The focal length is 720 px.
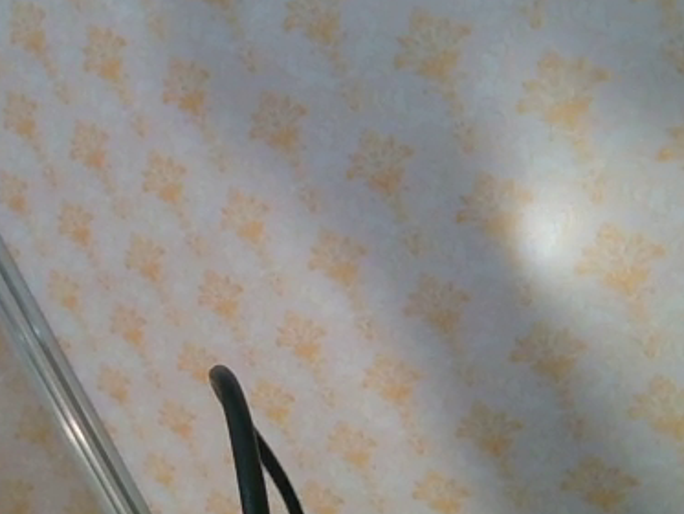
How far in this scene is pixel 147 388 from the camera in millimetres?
797

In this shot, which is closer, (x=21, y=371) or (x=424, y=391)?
(x=424, y=391)

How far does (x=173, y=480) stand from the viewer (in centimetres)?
83.8

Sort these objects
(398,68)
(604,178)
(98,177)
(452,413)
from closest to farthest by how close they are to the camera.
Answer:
(604,178) < (398,68) < (452,413) < (98,177)

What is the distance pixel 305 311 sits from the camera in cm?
65.9

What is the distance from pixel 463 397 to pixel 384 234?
0.511 feet

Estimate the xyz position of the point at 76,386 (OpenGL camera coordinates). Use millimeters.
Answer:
(-326, -158, -844)

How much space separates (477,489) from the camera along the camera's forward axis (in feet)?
2.11

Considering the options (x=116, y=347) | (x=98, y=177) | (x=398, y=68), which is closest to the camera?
(x=398, y=68)

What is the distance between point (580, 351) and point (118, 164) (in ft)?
1.48

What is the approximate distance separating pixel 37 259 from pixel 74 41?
0.873ft

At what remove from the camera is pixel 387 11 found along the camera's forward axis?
20.88 inches

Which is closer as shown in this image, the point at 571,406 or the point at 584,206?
the point at 584,206

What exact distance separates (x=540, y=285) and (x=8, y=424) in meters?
0.61

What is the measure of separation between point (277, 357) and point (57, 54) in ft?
1.18

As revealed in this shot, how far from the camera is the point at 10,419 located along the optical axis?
31.20 inches

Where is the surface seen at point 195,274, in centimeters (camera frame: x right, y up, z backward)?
(-14.6, -1.7, -70.2)

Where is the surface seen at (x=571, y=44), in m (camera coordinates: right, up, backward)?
(0.145, 0.134, -0.486)

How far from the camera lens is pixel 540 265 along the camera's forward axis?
54.6 cm

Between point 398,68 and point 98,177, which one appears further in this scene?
point 98,177

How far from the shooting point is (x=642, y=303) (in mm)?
523

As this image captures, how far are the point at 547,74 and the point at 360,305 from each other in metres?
0.24

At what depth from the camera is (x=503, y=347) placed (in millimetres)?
583
